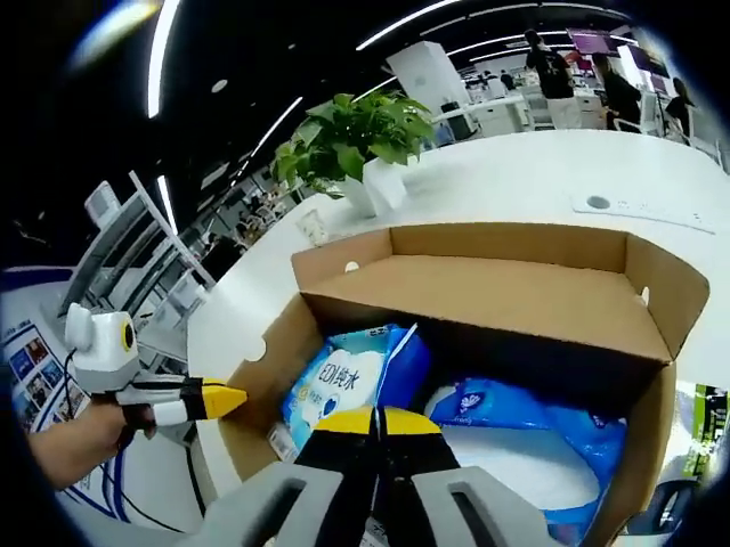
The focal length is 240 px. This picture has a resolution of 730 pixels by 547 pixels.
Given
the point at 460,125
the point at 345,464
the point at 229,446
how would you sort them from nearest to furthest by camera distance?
1. the point at 345,464
2. the point at 229,446
3. the point at 460,125

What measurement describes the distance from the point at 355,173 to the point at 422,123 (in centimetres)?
19.8

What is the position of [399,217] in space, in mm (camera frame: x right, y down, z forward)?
(52, -163, 490)

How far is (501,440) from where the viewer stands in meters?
0.090

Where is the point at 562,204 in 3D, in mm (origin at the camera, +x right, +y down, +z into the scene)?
(277, -133, 258)

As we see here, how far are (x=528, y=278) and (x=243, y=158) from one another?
6678mm

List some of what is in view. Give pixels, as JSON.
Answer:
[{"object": "blue EDI wet-wipe pack", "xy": [348, 376]}]

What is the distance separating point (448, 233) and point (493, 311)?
0.540 ft

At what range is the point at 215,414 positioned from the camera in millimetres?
163

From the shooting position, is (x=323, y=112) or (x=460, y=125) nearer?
(x=323, y=112)

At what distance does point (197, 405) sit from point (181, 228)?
650.8 cm

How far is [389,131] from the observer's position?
40.9cm

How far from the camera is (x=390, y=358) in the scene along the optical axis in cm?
11.6

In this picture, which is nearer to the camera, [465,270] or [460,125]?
[465,270]

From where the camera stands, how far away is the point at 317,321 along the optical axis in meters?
0.250

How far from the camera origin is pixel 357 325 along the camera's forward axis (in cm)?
19.6

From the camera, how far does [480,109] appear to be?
2.007m

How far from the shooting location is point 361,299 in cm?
18.0
